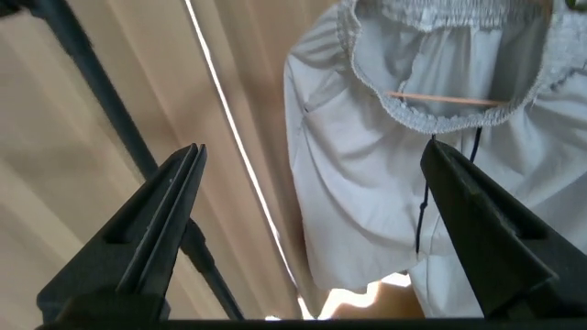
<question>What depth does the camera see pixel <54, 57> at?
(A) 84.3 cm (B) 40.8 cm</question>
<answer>(B)</answer>
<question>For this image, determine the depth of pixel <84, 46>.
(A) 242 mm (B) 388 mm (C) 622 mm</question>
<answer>(A)</answer>
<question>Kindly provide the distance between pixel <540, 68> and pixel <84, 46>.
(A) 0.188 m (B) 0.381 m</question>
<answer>(B)</answer>
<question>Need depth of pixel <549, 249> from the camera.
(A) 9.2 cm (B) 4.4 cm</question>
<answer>(A)</answer>
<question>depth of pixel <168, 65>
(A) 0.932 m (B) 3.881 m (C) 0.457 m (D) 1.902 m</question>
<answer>(C)</answer>
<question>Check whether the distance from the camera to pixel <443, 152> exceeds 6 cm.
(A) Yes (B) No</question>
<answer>(A)</answer>
